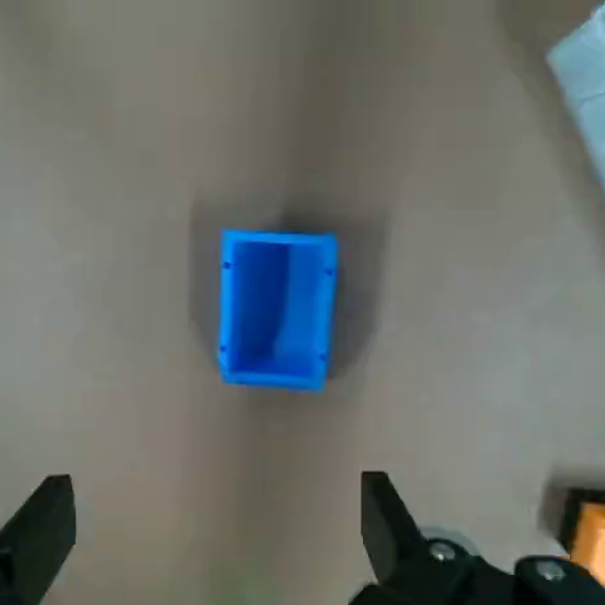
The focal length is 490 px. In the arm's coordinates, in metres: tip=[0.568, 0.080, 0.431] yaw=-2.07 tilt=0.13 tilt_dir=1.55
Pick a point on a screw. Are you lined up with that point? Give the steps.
Screw: at (547, 570)
Going straight down, the gripper lands at: (284, 288)
Gap right in the image: about 0.071 m
Gap up in the image: about 0.017 m (measured parallel to the ground, though from here the point appears below the landing spot)
Image right, in the arm's axes = (cos(yaw), sin(yaw)) = (cos(-2.07), sin(-2.07)) = (-0.479, -0.878)
Image up, in the arm's axes = (-sin(yaw), cos(yaw)) = (0.878, -0.479)
Move = gap right * image right + gap up * image up = 0.071 * (-0.479, -0.878) + 0.017 * (0.878, -0.479) = (-0.019, -0.070) m
Target = tip + move = (0.568, 0.080) + (-0.019, -0.070) = (0.549, 0.010) m
Distance to move = sqrt((-0.019)^2 + (-0.070)^2) = 0.073 m
Lined up (within 0.02 m)? 0.073 >= 0.02, so no
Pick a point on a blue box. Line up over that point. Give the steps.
Blue box: at (279, 276)
Going straight down, the gripper lands at: (284, 288)
Gap right in the image: about -0.006 m
Gap up in the image: about 0.014 m
Image right, in the arm's axes = (cos(yaw), sin(yaw)) = (cos(-2.07), sin(-2.07)) = (-0.479, -0.878)
Image up, in the arm's axes = (-sin(yaw), cos(yaw)) = (0.878, -0.479)
Move = gap right * image right + gap up * image up = -0.006 * (-0.479, -0.878) + 0.014 * (0.878, -0.479) = (0.015, -0.001) m
Target = tip + move = (0.568, 0.080) + (0.015, -0.001) = (0.583, 0.079) m
Distance to move = sqrt(0.015^2 + (-0.001)^2) = 0.015 m
Lined up already (within 0.02 m)? 0.015 < 0.02, so yes
